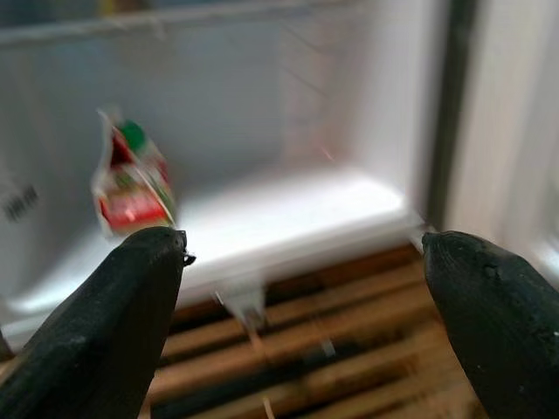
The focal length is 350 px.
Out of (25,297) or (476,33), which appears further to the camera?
(25,297)

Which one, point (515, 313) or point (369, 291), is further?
point (369, 291)

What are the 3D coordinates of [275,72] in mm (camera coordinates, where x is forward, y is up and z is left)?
(444, 168, 5)

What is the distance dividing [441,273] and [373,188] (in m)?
0.295

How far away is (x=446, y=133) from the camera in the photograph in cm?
27.5

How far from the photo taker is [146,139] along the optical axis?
1.175ft

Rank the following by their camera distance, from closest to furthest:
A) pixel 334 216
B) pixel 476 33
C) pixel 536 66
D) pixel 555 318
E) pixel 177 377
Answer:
pixel 555 318 → pixel 536 66 → pixel 476 33 → pixel 177 377 → pixel 334 216

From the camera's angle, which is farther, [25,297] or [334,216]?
[334,216]

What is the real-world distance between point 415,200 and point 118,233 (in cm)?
28.3

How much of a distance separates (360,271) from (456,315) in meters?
0.257

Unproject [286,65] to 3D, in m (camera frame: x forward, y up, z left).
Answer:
(0.442, 0.176, -0.010)

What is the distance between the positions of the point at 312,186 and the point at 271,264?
12.3 cm

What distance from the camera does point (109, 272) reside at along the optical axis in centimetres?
6.9

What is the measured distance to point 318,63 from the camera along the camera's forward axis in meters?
0.434

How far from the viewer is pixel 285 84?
0.455 metres

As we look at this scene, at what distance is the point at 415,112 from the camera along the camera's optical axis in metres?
0.295

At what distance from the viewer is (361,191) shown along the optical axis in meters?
0.380

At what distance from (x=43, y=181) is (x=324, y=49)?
0.337 m

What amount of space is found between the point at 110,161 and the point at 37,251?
101 mm

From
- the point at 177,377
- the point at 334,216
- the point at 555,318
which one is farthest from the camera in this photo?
the point at 334,216

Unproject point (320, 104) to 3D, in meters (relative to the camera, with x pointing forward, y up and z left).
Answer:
(0.459, 0.132, -0.054)

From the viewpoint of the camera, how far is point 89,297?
0.208 feet

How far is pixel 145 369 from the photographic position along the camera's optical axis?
7.3 centimetres
